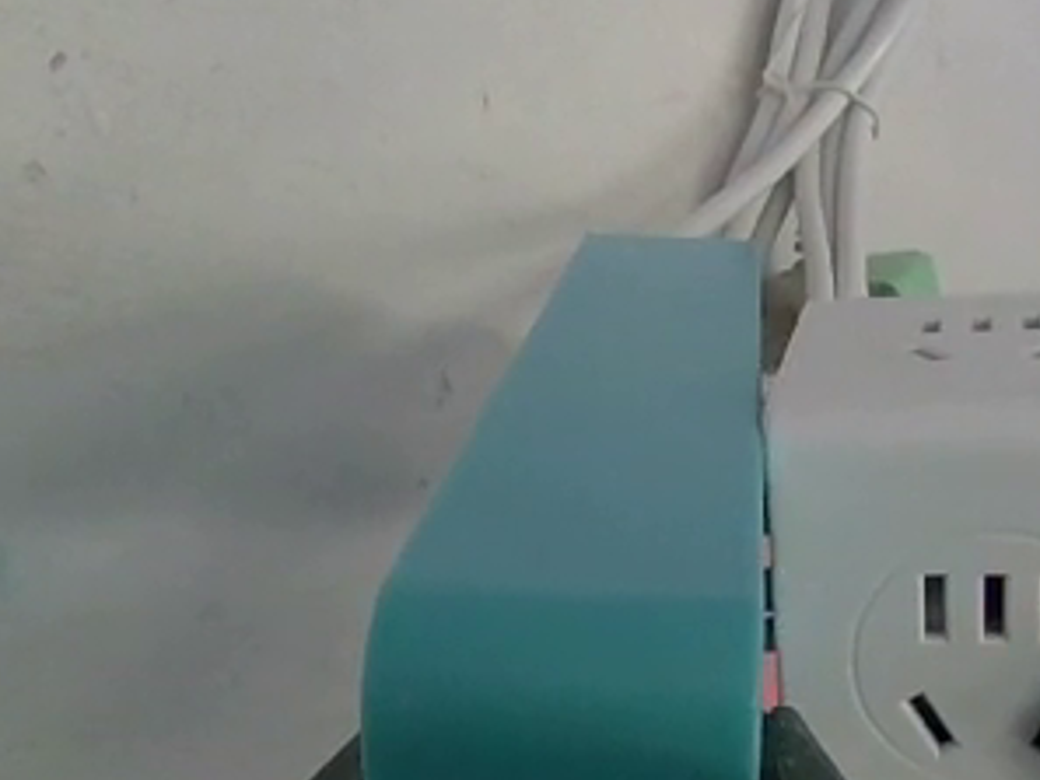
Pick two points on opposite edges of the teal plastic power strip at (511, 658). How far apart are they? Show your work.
Actual size ≈ 3.0 cm
Edges: (367, 655), (756, 665)
Apparent size = √((756 − 367)² + (665 − 655)²) = 389 px
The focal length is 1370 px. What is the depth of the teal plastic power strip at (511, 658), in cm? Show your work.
Distance = focal length × actual size / apparent size = 1370 × 3.0 / 389 = 10.6 cm
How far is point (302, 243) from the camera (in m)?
0.258
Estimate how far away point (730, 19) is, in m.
0.373
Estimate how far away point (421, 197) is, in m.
0.283
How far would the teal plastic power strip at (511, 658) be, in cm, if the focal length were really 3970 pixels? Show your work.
Distance = focal length × actual size / apparent size = 3970 × 3.0 / 389 = 30.6 cm
